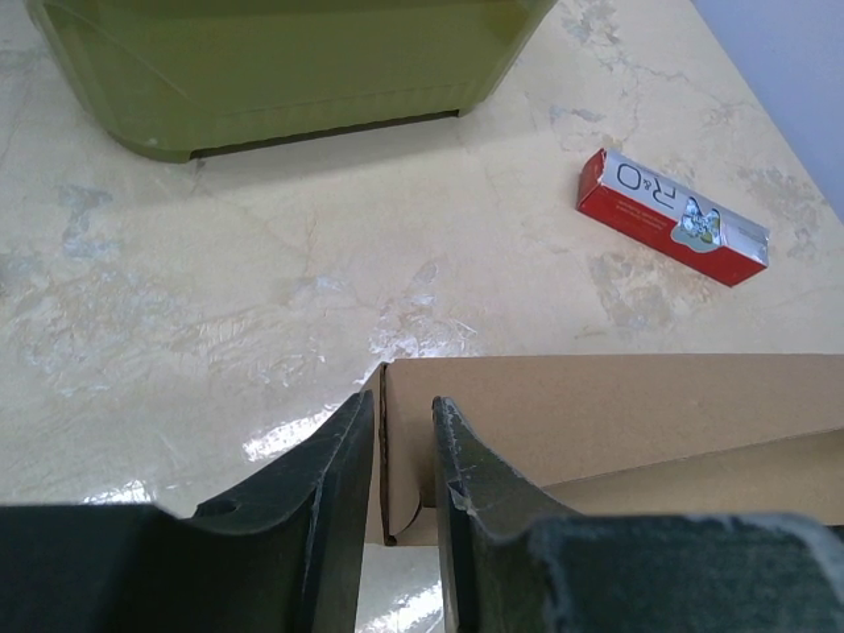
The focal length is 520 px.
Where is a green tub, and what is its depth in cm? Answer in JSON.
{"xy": [182, 78], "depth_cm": 28.9}
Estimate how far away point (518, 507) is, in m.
0.072
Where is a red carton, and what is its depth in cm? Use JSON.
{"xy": [623, 194], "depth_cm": 45.0}
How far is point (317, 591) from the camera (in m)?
0.078
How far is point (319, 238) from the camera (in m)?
0.389
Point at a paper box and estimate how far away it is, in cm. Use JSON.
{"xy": [683, 431], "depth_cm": 18.0}
